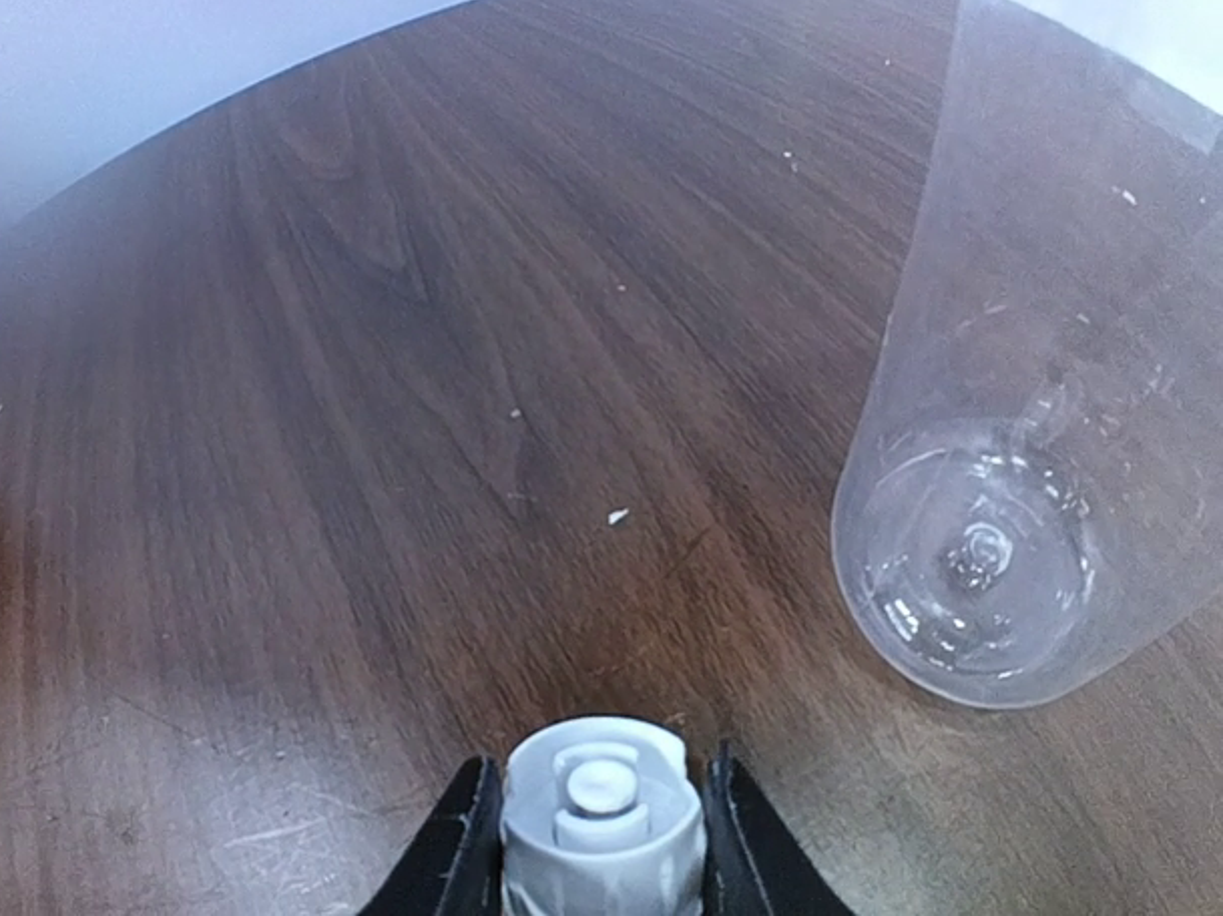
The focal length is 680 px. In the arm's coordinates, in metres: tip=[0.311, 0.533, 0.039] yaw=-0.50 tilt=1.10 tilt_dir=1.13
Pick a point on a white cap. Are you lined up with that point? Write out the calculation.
White cap: pixel (601, 820)
Where the gripper would land, going straight down: (601, 795)
Gap right in the image ~ 0.001 m
Gap up in the image ~ -0.005 m
Image right, in the arm's axes = (cos(yaw), sin(yaw)) = (cos(-0.50), sin(-0.50)) = (0.878, -0.479)
Image up, in the arm's axes = (-sin(yaw), cos(yaw)) = (0.479, 0.878)
Move = gap right * image right + gap up * image up = 0.001 * (0.878, -0.479) + (-0.005) * (0.479, 0.878) = (-0.002, -0.005) m
Goal = tip + move = (0.311, 0.533) + (-0.002, -0.005) = (0.309, 0.528) m
Distance to move = sqrt((-0.002)**2 + (-0.005)**2) = 0.005 m
Lined up (within 0.02 m)? 0.005 < 0.02, so yes
